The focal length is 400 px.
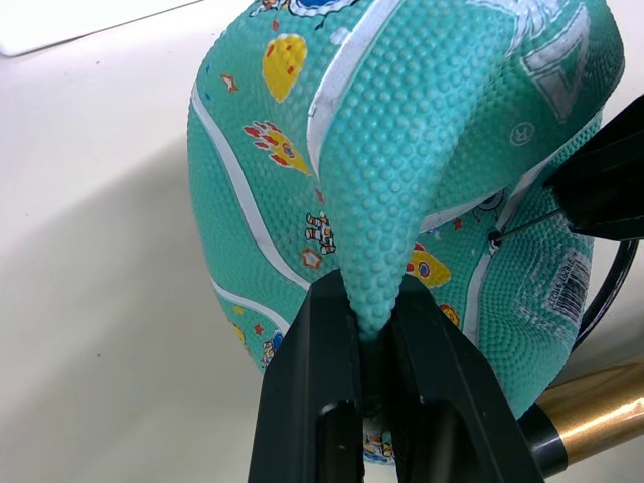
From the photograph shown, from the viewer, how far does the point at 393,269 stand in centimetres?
6.8

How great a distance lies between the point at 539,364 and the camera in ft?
0.39

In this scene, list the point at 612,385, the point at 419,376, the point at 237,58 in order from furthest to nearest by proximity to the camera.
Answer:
1. the point at 612,385
2. the point at 237,58
3. the point at 419,376

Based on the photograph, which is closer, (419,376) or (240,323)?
(419,376)

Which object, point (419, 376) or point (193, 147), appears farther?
point (193, 147)

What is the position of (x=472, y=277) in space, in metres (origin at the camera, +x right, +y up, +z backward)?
(0.049, -0.012, -0.129)

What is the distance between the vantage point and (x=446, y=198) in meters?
0.11

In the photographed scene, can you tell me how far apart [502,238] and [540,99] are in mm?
53

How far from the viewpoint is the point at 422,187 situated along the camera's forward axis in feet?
0.23

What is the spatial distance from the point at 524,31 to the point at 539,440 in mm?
167

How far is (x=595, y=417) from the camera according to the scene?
17.8cm

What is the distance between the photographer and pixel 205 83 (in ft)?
0.38

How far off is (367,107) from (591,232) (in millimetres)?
111

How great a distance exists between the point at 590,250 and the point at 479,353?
117 millimetres

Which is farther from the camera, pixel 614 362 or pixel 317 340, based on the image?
pixel 614 362

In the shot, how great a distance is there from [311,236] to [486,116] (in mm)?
56

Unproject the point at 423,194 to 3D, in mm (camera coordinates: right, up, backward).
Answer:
(18, 8, -69)

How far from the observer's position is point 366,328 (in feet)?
0.23

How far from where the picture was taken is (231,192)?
0.12m

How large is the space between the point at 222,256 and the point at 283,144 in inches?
1.84

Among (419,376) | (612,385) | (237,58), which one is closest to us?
(419,376)

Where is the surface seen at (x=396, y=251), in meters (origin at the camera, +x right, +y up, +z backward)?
(0.013, -0.002, -0.068)

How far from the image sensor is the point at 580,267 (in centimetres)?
14.4
